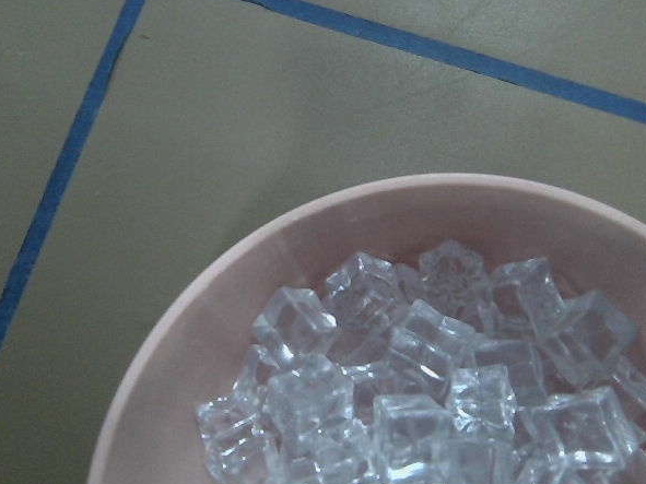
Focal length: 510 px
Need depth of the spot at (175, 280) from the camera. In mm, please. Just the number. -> 241
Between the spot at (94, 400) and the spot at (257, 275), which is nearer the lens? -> spot at (257, 275)
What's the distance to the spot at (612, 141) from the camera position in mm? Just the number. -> 242
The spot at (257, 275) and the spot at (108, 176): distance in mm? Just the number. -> 128
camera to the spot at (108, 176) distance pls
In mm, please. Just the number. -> 248
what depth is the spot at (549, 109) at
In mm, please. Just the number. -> 245
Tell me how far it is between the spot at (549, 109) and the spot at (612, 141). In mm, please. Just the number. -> 34
